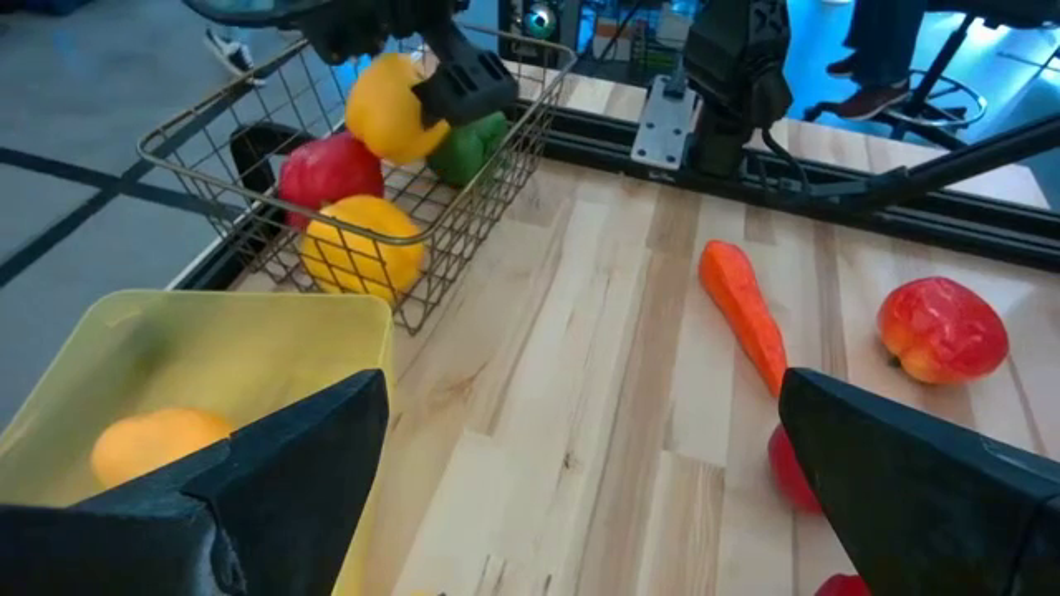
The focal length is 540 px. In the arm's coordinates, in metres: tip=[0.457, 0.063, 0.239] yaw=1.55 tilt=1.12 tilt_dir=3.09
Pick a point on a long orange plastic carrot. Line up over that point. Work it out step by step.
Long orange plastic carrot: at (726, 272)
Spot straight below the gripper: below the picture
Error right in the picture: about 0.157 m
Error up in the picture: about 0.258 m
Picture right, in the arm's axes = (cos(yaw), sin(yaw)) = (cos(1.55), sin(1.55)) = (0.021, 1.000)
Picture up, in the arm's axes = (-sin(yaw), cos(yaw)) = (-1.000, 0.021)
Move = error right * picture right + error up * picture up = 0.157 * (0.021, 1.000) + 0.258 * (-1.000, 0.021) = (-0.255, 0.162) m
Goal = tip + move = (0.457, 0.063) + (-0.255, 0.162) = (0.202, 0.225) m
Distance to move = sqrt((-0.255)^2 + 0.162^2) = 0.302 m
Already lined up (within 0.02 m)? 0.302 >= 0.02, so no
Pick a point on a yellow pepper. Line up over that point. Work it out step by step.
Yellow pepper: at (385, 124)
Spot straight below the gripper: below the picture
Error right in the picture: about -0.114 m
Error up in the picture: about 0.303 m
Picture right, in the arm's axes = (cos(yaw), sin(yaw)) = (cos(1.55), sin(1.55)) = (0.021, 1.000)
Picture up, in the arm's axes = (-sin(yaw), cos(yaw)) = (-1.000, 0.021)
Move = error right * picture right + error up * picture up = -0.114 * (0.021, 1.000) + 0.303 * (-1.000, 0.021) = (-0.305, -0.108) m
Goal = tip + move = (0.457, 0.063) + (-0.305, -0.108) = (0.152, -0.045) m
Distance to move = sqrt((-0.305)^2 + (-0.108)^2) = 0.324 m
Already lined up (within 0.02 m)? 0.324 >= 0.02, so no
